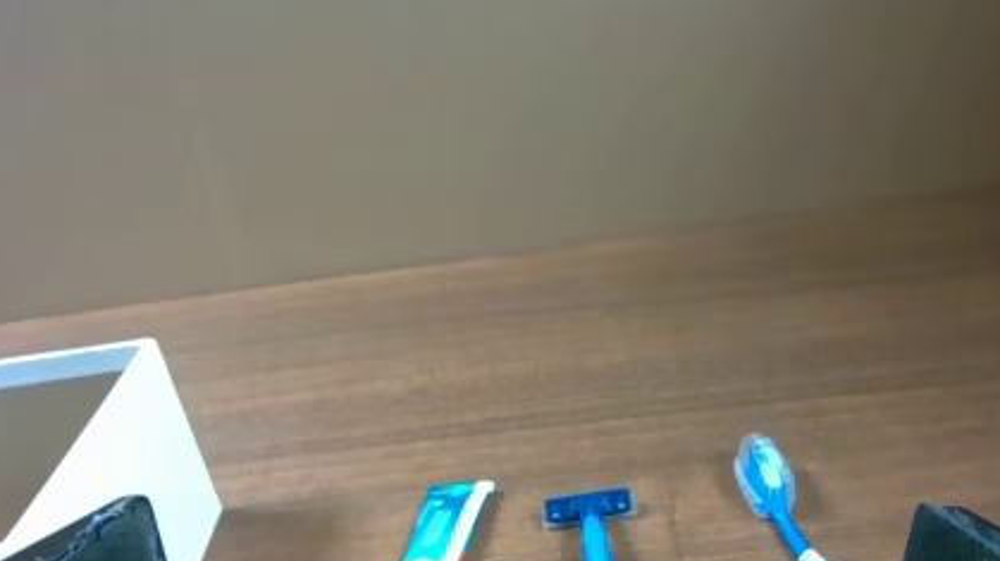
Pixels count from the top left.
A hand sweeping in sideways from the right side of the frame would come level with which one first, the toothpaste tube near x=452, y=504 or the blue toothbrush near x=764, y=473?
The blue toothbrush.
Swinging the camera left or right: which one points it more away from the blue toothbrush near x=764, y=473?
Left.
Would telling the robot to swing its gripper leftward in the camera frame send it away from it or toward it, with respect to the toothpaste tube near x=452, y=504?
Toward it.
